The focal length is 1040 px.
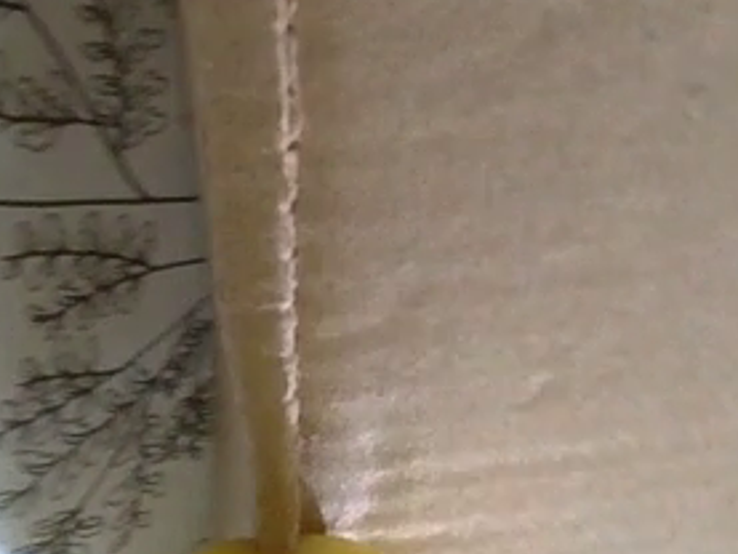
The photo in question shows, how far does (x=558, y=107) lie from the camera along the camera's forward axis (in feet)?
0.39

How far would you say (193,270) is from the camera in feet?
0.38

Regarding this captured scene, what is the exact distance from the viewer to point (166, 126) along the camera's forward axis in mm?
104

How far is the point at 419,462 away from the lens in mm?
135

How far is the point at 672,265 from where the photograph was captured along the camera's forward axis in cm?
13.6

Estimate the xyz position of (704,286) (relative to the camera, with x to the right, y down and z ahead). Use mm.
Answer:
(43, 1, 140)

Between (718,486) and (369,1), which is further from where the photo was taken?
(718,486)

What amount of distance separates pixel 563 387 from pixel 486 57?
0.160 ft

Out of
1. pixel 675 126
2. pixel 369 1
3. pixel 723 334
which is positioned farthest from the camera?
pixel 723 334

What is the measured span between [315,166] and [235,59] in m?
0.01

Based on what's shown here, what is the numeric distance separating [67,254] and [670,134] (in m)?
0.07

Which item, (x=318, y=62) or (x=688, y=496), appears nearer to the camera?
(x=318, y=62)

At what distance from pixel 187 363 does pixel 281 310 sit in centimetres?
1.5

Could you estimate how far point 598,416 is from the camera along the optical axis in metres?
0.14

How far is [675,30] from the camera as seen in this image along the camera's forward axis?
118 millimetres

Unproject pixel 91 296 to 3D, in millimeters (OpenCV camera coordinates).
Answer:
(-29, 2, 106)

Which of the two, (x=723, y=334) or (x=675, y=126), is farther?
(x=723, y=334)

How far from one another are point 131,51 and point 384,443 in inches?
2.35

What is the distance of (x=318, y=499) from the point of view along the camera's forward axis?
0.424ft

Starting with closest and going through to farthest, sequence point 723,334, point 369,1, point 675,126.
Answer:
1. point 369,1
2. point 675,126
3. point 723,334

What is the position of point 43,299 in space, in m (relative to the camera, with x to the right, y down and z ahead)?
(-0.032, 0.002, 0.101)

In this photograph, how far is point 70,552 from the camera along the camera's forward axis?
0.12 metres

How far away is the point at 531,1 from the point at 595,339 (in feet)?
0.16
